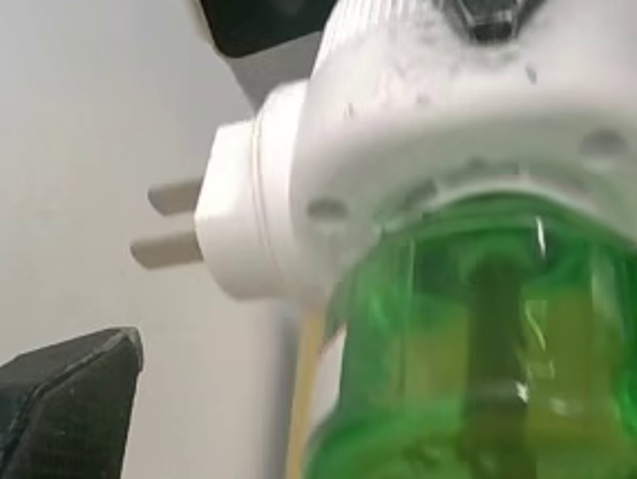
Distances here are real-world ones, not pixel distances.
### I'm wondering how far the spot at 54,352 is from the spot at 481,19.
roughly 5.8cm

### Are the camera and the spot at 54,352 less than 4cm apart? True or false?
false

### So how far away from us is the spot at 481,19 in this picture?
9.8cm from the camera.

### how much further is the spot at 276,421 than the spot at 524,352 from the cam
About 43.2cm.

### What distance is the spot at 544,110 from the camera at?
Around 9.4cm.

